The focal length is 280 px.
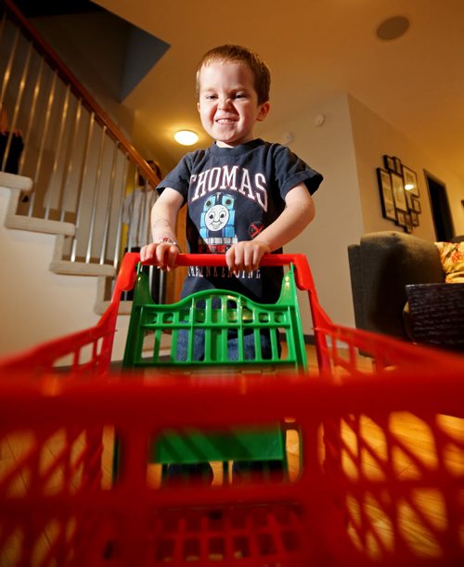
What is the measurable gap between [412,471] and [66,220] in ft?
9.32

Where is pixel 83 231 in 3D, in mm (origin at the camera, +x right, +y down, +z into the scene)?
(-1374, -479, 2609)

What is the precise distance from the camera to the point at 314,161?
270cm

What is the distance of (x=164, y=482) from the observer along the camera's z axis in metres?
0.47

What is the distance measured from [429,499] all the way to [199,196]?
79 cm

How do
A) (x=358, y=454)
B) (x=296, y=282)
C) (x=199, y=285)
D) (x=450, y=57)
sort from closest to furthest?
1. (x=358, y=454)
2. (x=296, y=282)
3. (x=199, y=285)
4. (x=450, y=57)

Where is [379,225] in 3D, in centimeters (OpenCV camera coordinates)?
(130, -51, 250)

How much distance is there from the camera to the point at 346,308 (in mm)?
2336

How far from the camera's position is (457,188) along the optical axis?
421 cm

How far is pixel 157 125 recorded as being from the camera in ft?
10.8

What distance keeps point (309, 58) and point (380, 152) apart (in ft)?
3.57

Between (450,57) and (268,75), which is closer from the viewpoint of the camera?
(268,75)

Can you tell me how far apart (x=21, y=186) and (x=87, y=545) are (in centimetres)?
162

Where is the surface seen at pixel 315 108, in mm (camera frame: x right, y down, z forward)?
(814, -1699, 2740)

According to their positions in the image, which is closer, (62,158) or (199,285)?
(199,285)

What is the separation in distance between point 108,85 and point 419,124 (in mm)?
3302

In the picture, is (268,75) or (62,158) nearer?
(268,75)

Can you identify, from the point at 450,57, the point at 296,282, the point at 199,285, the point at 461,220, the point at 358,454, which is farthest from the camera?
the point at 461,220

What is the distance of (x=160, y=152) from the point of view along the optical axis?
3861 millimetres

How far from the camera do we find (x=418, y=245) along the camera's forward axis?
122cm

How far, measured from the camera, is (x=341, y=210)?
246 centimetres

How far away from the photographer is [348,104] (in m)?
2.53

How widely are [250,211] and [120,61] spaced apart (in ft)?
11.3
